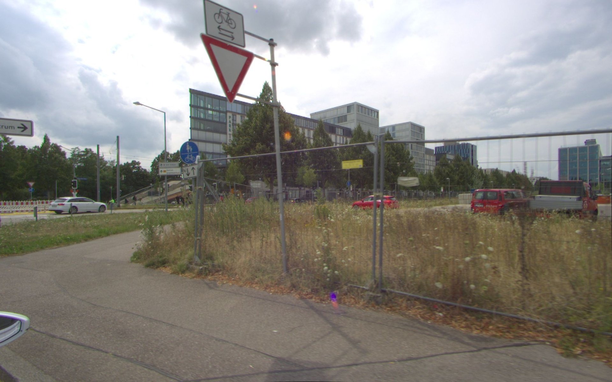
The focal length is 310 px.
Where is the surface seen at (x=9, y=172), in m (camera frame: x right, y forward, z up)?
(-52.06, 54.79, 4.15)

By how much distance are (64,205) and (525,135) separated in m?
33.6

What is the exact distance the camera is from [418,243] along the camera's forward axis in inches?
152

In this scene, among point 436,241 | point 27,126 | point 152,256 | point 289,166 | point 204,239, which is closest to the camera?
point 436,241

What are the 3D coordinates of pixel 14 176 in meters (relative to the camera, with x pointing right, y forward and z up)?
(-51.52, 55.25, 3.43)

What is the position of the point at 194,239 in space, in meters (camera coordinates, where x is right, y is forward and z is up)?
(-2.07, 5.83, -0.77)

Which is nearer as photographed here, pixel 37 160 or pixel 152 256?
pixel 152 256

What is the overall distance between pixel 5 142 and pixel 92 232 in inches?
2532

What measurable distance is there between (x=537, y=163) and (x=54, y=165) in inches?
2929

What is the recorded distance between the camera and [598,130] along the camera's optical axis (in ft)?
9.18

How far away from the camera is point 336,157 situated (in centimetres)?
4415

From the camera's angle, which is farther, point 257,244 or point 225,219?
point 225,219

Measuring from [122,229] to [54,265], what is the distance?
7.54 metres

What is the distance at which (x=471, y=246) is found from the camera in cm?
342

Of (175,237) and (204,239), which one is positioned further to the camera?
(175,237)

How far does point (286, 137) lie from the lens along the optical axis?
34.7 meters

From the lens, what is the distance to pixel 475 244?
12.2 feet

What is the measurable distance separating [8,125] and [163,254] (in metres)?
9.42

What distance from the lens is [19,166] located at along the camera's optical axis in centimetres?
5733

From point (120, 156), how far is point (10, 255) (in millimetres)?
34956

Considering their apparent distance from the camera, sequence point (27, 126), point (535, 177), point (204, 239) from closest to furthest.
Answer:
point (535, 177) → point (204, 239) → point (27, 126)

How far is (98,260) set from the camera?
7255 mm

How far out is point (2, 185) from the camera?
5506 cm
